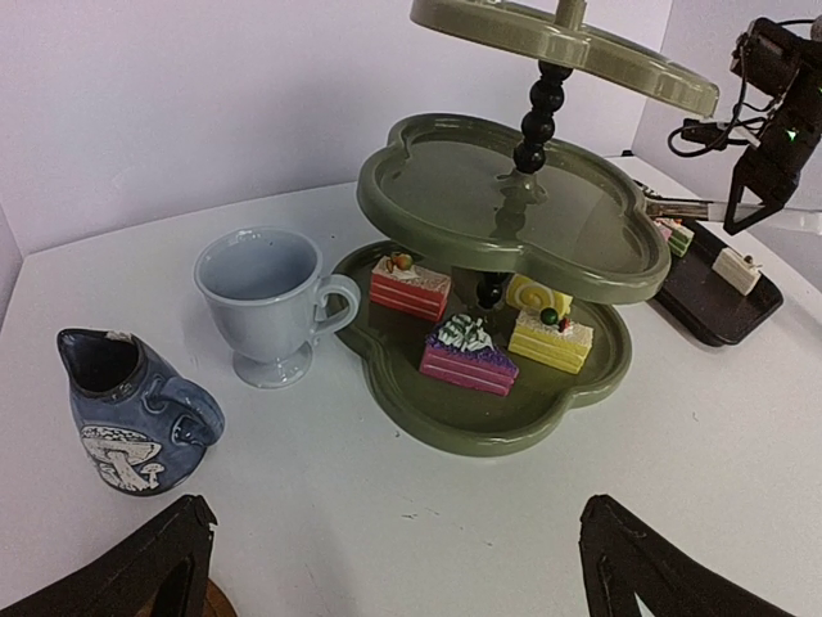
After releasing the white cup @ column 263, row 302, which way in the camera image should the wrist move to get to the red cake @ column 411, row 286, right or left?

right

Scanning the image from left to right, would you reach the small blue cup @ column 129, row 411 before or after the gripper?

before

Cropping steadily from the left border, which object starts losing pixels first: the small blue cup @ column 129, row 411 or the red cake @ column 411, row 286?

the small blue cup

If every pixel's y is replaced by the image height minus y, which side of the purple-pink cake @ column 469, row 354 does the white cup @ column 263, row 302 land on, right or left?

left

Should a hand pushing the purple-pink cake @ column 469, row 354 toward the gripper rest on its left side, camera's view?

no

